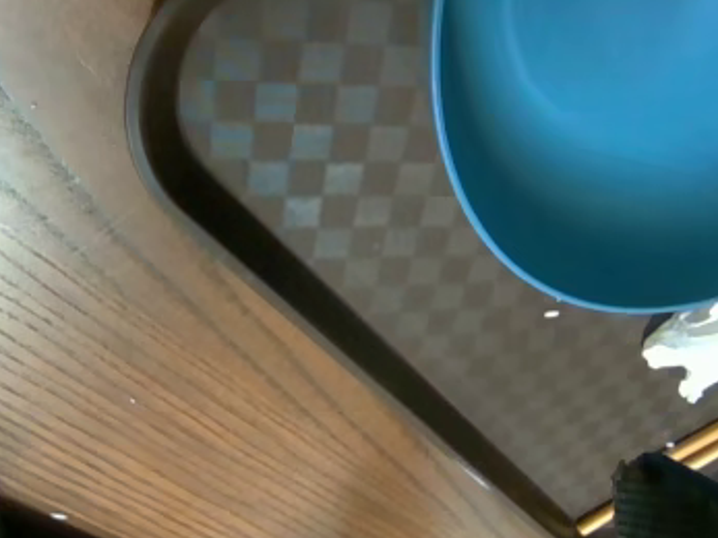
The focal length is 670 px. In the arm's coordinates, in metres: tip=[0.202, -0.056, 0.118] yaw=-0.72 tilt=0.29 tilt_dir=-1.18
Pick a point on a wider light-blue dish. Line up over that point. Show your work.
Wider light-blue dish: at (694, 30)
Going straight down, the gripper lands at: (186, 136)
Offset right in the picture: about 0.165 m
Offset up in the picture: about 0.025 m
Picture right, in the arm's axes = (cos(yaw), sin(yaw)) = (cos(-0.72), sin(-0.72)) = (0.752, -0.659)
Picture up, in the arm's axes = (-sin(yaw), cos(yaw)) = (0.659, 0.752)
Move = offset right * picture right + offset up * picture up = 0.165 * (0.752, -0.659) + 0.025 * (0.659, 0.752) = (0.141, -0.090) m
Goal = tip + move = (0.202, -0.056) + (0.141, -0.090) = (0.343, -0.146) m
Distance to move = sqrt(0.141^2 + (-0.090)^2) = 0.167 m
Already lined up (within 0.02 m)? 0.167 >= 0.02, so no
